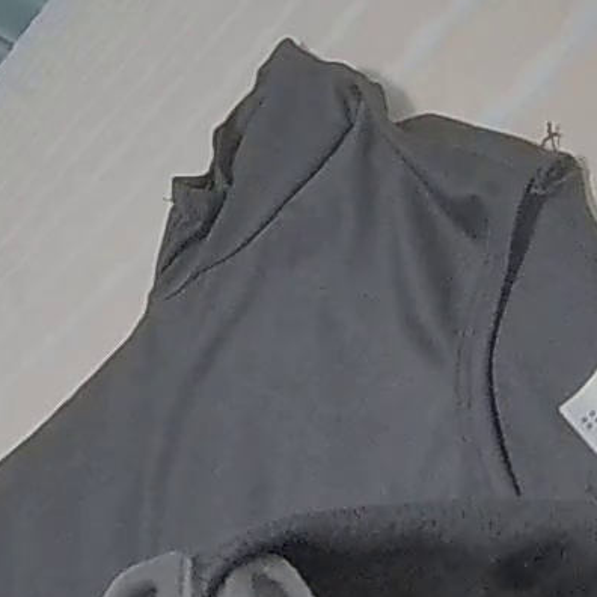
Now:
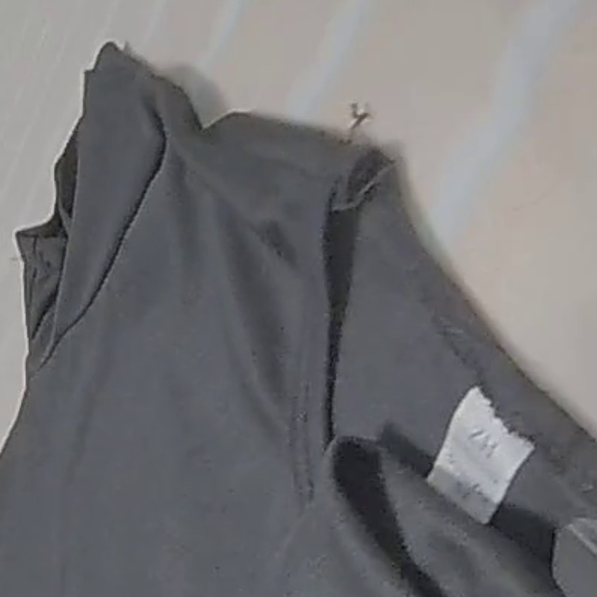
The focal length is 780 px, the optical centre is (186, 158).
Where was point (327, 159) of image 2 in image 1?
[523, 158]
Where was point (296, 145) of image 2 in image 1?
[491, 144]
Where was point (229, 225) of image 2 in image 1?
[413, 196]
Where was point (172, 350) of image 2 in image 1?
[331, 294]
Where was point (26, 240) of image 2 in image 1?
[180, 186]
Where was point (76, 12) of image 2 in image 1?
[236, 8]
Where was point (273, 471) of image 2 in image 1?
[432, 388]
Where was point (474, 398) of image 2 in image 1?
out of view
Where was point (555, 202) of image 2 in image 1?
out of view
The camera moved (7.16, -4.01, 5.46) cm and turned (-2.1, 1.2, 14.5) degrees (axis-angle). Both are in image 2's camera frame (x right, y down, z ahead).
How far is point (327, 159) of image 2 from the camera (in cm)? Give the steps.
Same point in image 1: (523, 158)
Lens distortion: too large to triangulate
Depth by eye ≈ 21.2 cm
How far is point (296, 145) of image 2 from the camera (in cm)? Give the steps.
Same point in image 1: (491, 144)
Lens distortion: too large to triangulate
Depth by eye ≈ 22.7 cm
